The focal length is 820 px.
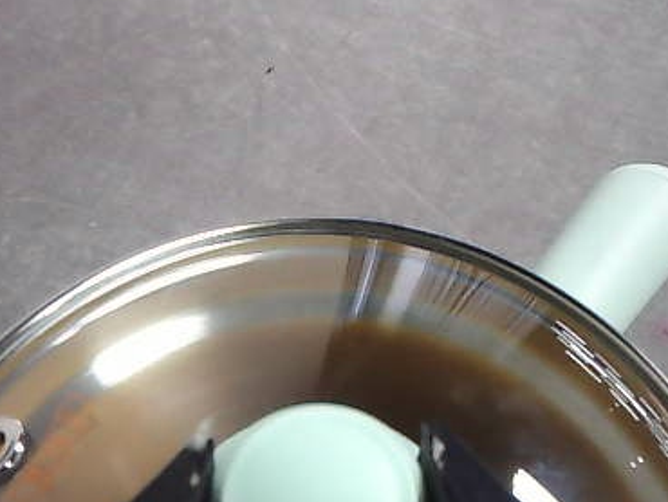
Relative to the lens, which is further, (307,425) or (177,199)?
(177,199)

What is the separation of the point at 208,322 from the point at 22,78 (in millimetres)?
362

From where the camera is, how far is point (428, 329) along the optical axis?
0.579 feet

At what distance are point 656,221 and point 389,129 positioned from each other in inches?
8.92

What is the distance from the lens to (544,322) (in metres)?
0.17

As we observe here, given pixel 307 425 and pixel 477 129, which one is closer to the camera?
pixel 307 425

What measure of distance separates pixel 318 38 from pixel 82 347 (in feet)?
1.19

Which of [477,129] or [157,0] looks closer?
[477,129]

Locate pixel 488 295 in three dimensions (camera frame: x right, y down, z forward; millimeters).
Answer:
(33, 10, 177)

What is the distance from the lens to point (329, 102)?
18.09 inches

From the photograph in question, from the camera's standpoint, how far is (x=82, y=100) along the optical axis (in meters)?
0.47

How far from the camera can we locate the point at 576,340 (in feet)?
0.55

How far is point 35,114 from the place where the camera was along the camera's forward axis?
461 mm

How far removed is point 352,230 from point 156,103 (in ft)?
1.01

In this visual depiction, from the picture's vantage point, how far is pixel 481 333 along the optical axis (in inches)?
6.84

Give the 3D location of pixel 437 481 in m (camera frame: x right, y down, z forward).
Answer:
(0.013, 0.029, 0.102)

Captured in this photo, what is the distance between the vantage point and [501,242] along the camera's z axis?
38.7 centimetres

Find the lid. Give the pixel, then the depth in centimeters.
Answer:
[181, 371], 17.2 centimeters
